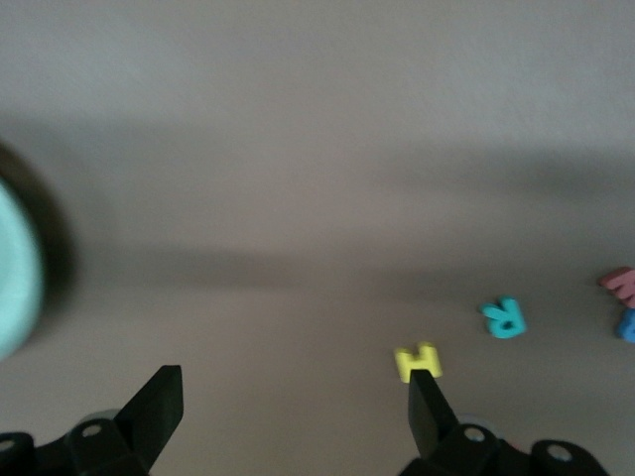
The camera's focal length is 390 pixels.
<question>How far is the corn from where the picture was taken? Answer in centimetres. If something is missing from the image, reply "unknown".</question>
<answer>unknown</answer>
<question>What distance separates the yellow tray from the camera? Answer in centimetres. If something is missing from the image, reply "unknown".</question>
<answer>unknown</answer>
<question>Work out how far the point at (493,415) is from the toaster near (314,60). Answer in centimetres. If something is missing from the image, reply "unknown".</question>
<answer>unknown</answer>
<question>Where in the image do you see the mint plate, and how far from the camera (in centimetres)? If something is missing from the image, reply "unknown".</question>
<answer>(15,277), 28.9 cm</answer>
